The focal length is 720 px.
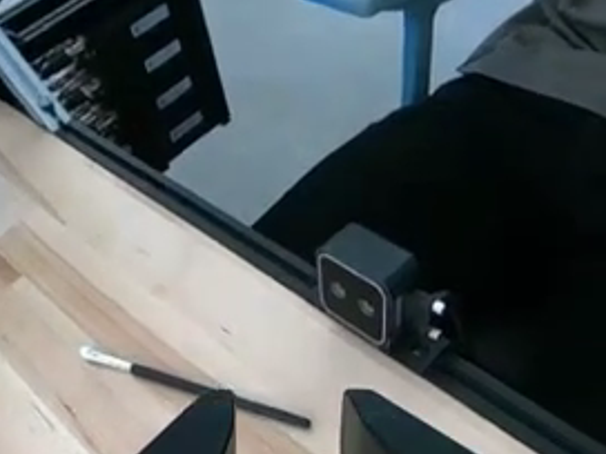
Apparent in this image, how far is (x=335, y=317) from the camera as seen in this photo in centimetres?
37.8

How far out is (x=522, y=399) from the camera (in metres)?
0.340

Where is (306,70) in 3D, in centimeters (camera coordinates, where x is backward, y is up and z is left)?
(-189.9, 39.7, -0.1)

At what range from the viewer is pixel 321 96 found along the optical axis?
1813 millimetres

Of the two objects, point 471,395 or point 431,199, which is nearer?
point 471,395

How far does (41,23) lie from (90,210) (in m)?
0.248

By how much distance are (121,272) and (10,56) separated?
228mm

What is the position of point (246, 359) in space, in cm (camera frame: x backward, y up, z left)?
(-37.8, -7.0, 3.1)

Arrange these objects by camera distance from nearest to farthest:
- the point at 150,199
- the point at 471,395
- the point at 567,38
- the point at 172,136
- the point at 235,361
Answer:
1. the point at 471,395
2. the point at 235,361
3. the point at 150,199
4. the point at 567,38
5. the point at 172,136

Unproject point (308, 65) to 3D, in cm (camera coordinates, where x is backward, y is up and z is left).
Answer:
(-191.3, 41.1, -0.7)

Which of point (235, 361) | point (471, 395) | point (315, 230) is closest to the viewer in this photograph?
point (471, 395)

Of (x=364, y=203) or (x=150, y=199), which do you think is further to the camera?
(x=364, y=203)

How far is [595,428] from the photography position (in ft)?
1.637

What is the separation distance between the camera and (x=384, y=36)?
1.952m

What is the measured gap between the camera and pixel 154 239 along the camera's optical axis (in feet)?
1.482

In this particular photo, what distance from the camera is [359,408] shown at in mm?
98

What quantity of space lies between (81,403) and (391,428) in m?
0.319

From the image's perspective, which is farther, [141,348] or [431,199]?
[431,199]

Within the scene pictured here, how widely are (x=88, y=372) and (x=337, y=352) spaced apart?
13.8 centimetres

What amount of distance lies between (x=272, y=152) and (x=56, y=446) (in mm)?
1364

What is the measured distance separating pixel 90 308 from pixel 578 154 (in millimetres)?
438

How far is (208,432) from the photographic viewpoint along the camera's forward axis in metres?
0.085

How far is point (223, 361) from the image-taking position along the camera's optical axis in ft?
1.245
